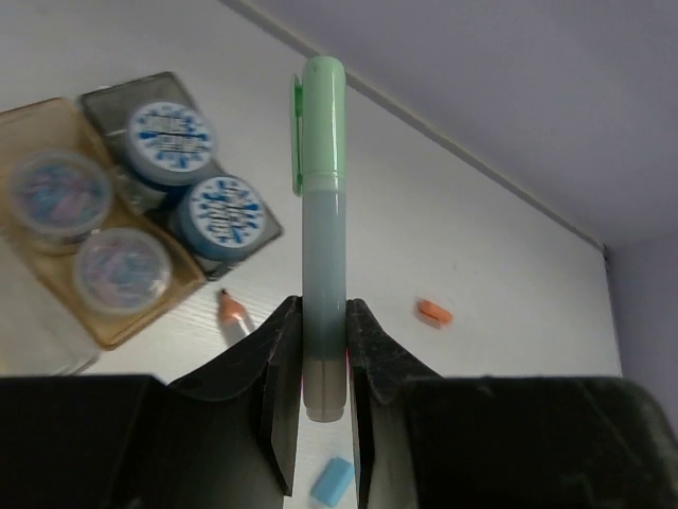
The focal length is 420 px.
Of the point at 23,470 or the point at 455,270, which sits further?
the point at 455,270

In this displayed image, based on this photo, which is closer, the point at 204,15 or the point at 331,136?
the point at 331,136

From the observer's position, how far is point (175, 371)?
331 millimetres

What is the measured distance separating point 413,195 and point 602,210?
18.44 inches

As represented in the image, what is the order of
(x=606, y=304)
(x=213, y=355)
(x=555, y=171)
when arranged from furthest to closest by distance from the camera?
(x=606, y=304) → (x=555, y=171) → (x=213, y=355)

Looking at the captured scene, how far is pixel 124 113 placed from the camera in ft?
0.97

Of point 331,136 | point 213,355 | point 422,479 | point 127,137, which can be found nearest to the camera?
point 422,479

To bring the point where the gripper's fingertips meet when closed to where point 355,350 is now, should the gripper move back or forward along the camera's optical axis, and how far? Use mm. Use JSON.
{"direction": "back", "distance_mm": 53}

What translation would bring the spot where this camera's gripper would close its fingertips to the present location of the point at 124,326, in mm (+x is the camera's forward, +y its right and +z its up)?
(116, -135, -26)

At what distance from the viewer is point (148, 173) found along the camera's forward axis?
29.7 cm

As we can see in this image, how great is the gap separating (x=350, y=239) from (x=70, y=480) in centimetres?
44.9

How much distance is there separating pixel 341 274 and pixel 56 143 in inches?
10.04

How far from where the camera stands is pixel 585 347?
716 mm

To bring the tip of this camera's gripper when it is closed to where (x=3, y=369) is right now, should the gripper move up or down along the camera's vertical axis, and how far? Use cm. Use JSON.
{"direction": "down", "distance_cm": 5.5}

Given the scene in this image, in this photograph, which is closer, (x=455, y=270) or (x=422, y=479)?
(x=422, y=479)

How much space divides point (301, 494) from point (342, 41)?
1.869 ft

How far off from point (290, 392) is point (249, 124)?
0.42 metres

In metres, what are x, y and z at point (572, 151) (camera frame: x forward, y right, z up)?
(0.668, 0.375, 0.178)

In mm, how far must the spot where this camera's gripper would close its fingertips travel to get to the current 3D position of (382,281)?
342

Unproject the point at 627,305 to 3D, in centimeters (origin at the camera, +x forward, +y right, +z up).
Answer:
(84.8, 59.1, -9.4)

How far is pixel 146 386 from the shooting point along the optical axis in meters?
0.03

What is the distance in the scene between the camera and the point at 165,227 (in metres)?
0.31

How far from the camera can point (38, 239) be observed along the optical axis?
26.3 cm

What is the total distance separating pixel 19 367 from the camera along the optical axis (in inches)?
10.83

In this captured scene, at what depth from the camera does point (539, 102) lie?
59.0cm

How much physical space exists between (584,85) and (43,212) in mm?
632

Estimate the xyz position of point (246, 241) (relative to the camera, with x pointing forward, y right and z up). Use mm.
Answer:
(319, -74, 15)
